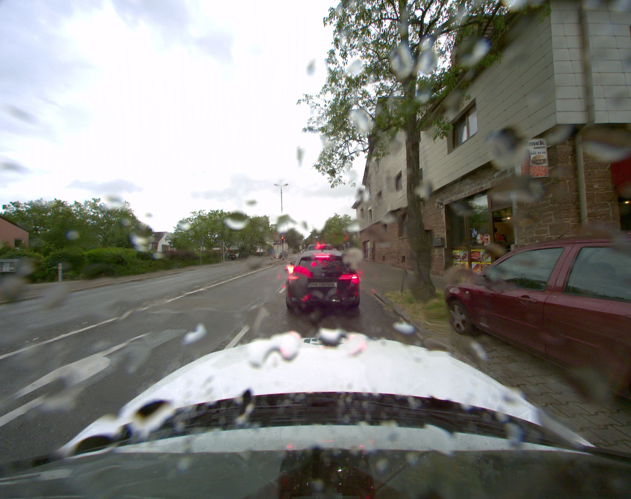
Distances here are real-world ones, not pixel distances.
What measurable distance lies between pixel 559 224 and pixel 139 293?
12866 mm

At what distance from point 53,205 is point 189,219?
29475 mm

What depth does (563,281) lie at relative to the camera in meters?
2.36

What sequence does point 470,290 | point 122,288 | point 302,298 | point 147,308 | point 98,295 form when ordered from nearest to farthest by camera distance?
1. point 470,290
2. point 302,298
3. point 147,308
4. point 98,295
5. point 122,288

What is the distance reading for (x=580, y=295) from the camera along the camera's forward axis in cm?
213

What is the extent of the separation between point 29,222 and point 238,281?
223 ft

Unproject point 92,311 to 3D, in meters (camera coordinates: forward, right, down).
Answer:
(6.20, -5.96, 1.65)

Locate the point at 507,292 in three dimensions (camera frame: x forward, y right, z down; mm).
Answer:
(2837, 2251, 528)

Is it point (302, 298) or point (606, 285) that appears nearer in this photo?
point (606, 285)

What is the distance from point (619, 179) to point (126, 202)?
73.6 metres

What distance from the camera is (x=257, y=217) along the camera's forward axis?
5945cm

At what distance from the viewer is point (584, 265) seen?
2324 mm

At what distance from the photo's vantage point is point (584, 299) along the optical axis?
2052 millimetres

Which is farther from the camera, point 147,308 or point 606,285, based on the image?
point 147,308

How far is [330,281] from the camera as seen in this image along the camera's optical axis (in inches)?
213

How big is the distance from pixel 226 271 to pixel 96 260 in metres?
8.67

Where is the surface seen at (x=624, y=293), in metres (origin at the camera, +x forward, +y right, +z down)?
(2.00, 2.58, 0.38)

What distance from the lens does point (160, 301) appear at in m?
7.26

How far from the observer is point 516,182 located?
20.7 ft

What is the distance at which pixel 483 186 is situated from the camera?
753cm

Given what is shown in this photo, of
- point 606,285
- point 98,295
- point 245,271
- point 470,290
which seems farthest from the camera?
point 245,271

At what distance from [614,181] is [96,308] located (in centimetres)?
1334

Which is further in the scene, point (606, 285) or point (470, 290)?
point (470, 290)
